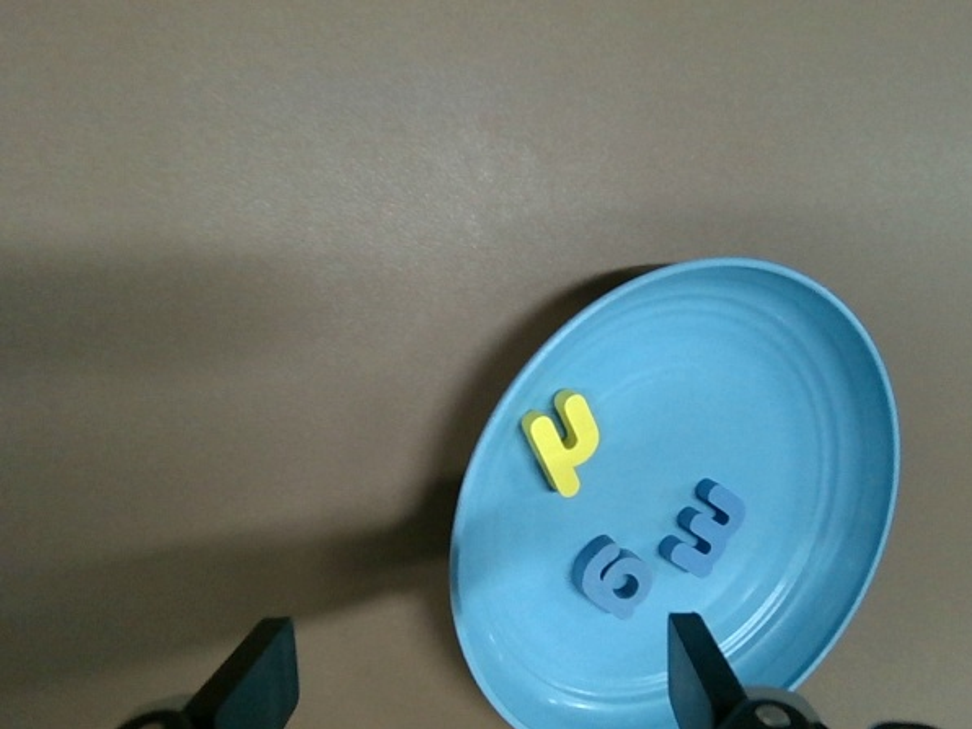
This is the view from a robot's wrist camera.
From where the fingers are now, what move reaches the yellow letter @ 561,446? Give all three directions.
Answer:
2.4 centimeters right, 3.5 centimeters up, 5.9 centimeters forward.
Tell me how far into the scene the blue plate @ 783,410 sits, measured from the camera.
Answer:
26.4 centimeters.
Which way and how far, horizontally and vertically, to line the fingers up with the blue plate @ 783,410?
Answer:
12.0 centimeters right, 4.1 centimeters up.
